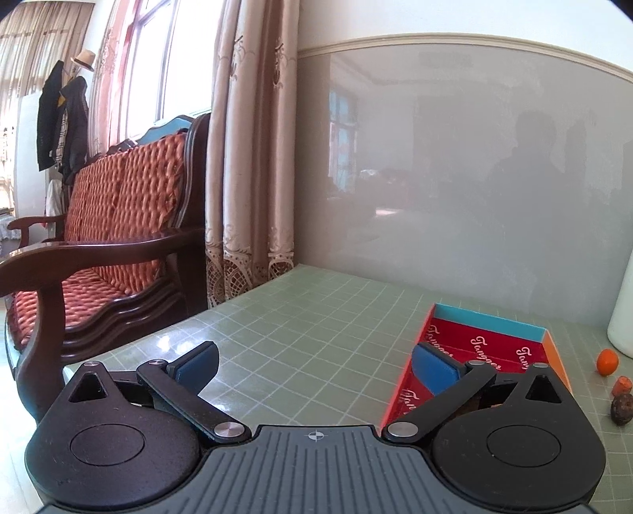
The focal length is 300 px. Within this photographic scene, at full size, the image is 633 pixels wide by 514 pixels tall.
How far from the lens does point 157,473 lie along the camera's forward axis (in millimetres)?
41

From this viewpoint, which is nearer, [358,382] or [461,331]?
[358,382]

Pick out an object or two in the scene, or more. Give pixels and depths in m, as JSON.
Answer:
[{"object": "box", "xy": [491, 336], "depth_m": 0.331}]

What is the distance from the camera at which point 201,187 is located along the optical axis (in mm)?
711

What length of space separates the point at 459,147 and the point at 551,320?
38.2 cm

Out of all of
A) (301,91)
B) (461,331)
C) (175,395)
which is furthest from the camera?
(301,91)

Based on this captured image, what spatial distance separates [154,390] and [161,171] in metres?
0.853

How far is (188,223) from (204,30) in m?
0.949

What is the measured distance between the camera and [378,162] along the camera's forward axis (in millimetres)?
586

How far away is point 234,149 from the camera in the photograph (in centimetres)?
57.5

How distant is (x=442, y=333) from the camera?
363mm

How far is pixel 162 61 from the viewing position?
3.377ft

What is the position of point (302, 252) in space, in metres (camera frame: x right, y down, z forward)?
(-0.034, -0.052, 0.739)

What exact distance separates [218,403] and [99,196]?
127.1cm

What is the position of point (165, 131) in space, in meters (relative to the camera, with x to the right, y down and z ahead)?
(-0.509, -0.479, 0.819)

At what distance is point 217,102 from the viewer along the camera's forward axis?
55.8 centimetres

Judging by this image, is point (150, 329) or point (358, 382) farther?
point (150, 329)

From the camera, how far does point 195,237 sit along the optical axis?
0.689 meters
